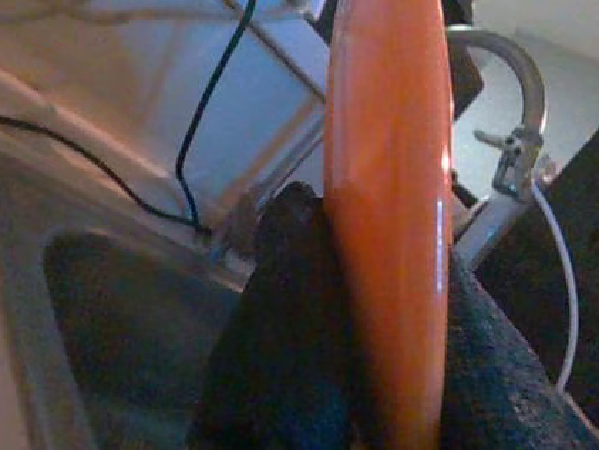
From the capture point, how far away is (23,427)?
0.725 ft

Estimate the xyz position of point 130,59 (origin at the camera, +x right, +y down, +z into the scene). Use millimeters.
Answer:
(-146, -140, 477)

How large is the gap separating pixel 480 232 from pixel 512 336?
27.95 inches

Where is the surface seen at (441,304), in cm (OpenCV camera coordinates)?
(1.5, 0.8, 6.1)

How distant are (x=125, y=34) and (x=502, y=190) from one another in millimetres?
332

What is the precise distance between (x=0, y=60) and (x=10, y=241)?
0.182m

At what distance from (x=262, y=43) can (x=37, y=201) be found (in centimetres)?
26.0

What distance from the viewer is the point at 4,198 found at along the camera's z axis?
1.170 ft

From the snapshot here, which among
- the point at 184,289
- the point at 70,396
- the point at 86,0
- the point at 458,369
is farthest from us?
the point at 184,289

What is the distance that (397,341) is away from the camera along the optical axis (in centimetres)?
6.2

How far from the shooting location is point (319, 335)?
2.45 inches

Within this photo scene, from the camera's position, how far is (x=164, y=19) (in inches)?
18.50

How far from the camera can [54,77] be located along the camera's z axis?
0.455 metres

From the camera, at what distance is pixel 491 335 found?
0.209 feet

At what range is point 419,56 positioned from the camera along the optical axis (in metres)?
0.066

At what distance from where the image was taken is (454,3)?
0.773 m

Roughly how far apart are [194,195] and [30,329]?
0.337m

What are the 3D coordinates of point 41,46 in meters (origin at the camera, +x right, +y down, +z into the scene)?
(-0.203, -0.139, 0.435)

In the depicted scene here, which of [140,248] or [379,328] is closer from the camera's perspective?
[379,328]

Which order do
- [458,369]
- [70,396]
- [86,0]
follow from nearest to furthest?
[458,369]
[70,396]
[86,0]

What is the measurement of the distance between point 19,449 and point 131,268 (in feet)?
0.878

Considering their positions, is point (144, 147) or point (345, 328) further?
point (144, 147)
